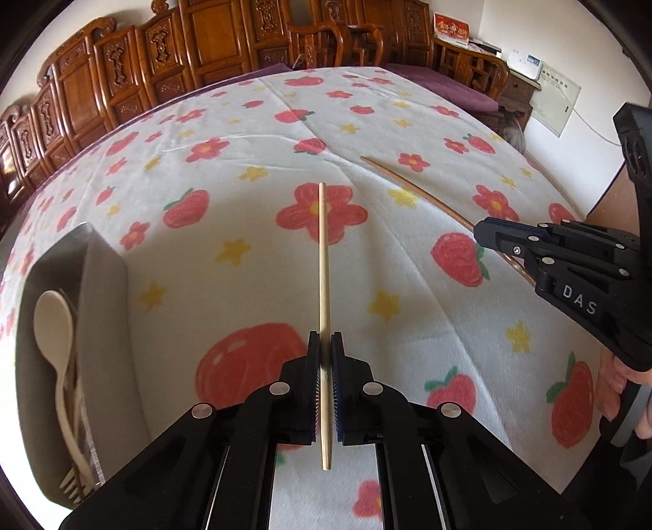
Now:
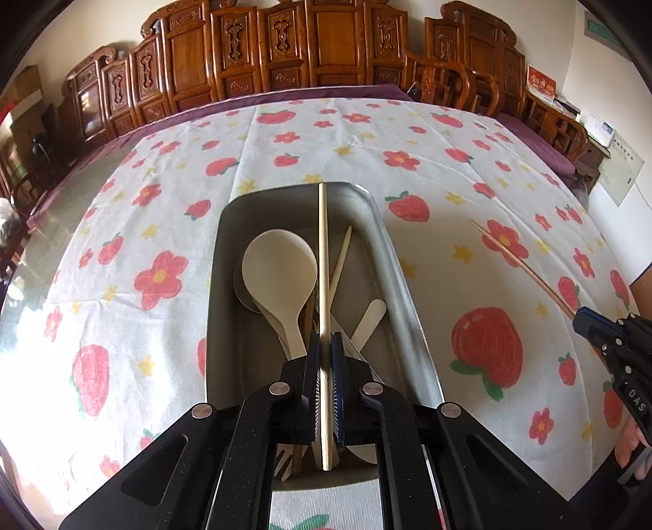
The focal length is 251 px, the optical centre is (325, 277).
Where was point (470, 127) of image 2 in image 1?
[333, 80]
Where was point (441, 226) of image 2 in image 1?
[214, 221]
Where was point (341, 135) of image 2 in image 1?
[161, 144]
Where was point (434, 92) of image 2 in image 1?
[316, 59]
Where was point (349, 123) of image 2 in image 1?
[178, 125]
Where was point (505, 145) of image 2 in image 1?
[380, 88]
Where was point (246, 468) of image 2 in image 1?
on the gripper
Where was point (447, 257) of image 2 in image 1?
[209, 263]
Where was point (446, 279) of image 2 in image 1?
[198, 296]
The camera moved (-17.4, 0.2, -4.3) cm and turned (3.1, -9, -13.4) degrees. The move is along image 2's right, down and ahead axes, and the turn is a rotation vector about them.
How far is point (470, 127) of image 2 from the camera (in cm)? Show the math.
Same point in image 1: (333, 80)
Lens distortion: too large to triangulate
Estimated depth: about 43.5 cm
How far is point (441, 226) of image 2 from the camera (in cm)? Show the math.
Same point in image 1: (214, 221)
Lens distortion: too large to triangulate
Estimated depth: about 24.8 cm
